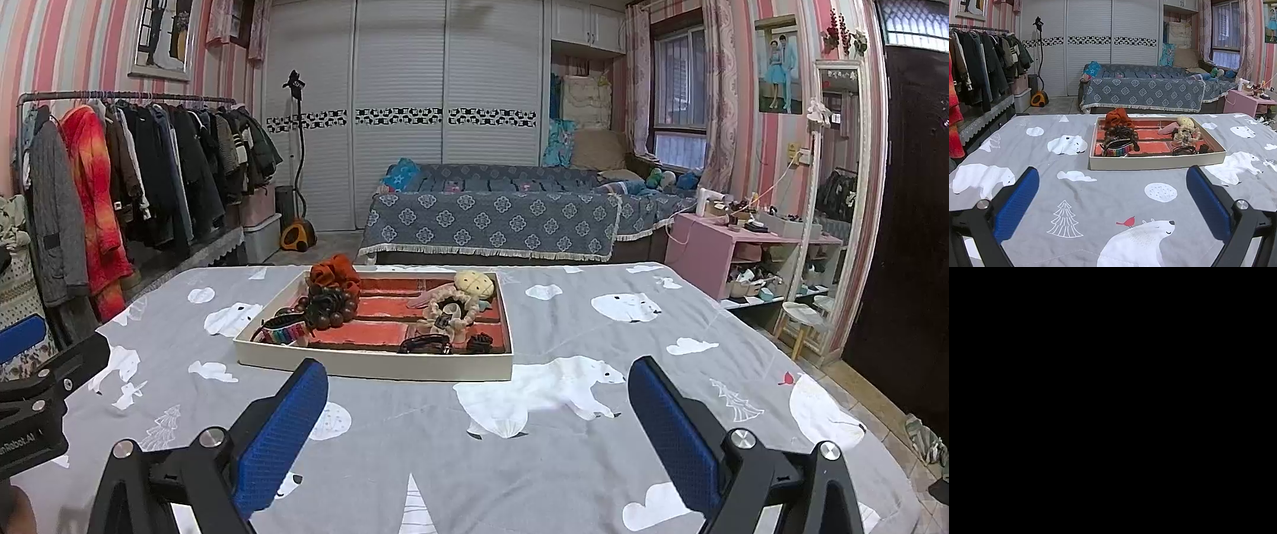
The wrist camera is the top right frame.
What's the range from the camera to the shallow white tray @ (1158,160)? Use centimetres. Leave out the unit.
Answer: 38.5
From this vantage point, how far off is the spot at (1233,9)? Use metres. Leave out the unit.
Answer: 2.225
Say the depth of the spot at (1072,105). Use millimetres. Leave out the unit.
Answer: 3194
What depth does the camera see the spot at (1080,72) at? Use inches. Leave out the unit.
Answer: 139.1
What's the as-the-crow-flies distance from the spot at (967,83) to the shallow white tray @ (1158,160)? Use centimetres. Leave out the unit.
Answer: 154.5
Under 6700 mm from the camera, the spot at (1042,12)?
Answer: Yep
